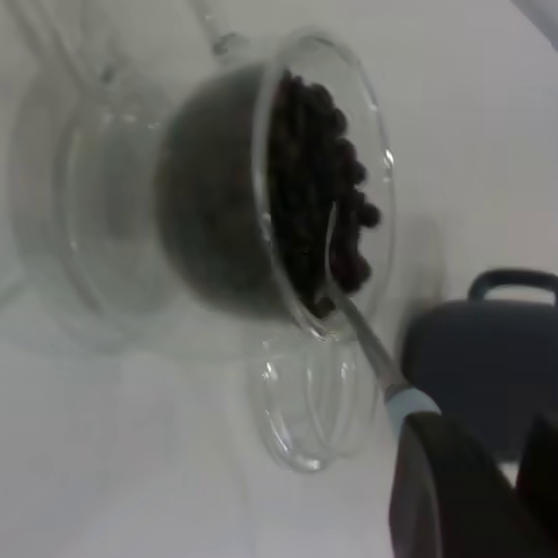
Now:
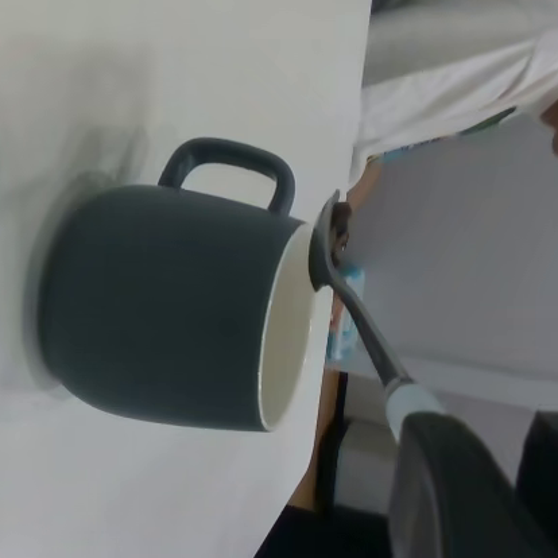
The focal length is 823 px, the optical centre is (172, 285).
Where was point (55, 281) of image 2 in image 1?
[413, 360]
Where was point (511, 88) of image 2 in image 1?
out of view
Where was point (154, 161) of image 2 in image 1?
[454, 293]
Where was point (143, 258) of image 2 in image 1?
[475, 337]
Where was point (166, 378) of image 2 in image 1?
[503, 414]
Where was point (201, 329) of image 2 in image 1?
[525, 376]
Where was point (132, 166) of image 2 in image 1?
[441, 295]
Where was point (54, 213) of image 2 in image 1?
[402, 321]
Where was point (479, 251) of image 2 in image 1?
out of view
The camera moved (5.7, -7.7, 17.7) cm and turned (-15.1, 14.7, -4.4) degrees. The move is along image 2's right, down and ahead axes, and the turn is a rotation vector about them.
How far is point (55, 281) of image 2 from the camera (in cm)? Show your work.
Match in image 1: (413, 360)
Lens distortion: small
Without the rotation = (413, 360) rotated by (15.1, -14.7, 4.4) degrees = (198, 152)
Disparity in x = 198 - 55 = 143 px
Pixels from centre = 198 - 172 = 26 px
Depth = (focal length * move right - pixels from centre * move ahead) / disparity = (823 * 5.7 - 26 * 17.7) / 143 = (4691.1 - 460.2) / 143 = 4230.9 / 143 = 29.6 cm
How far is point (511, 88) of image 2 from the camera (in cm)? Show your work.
Match in image 1: out of view, so can't triangulate
Depth by eye ~ 101.1 cm
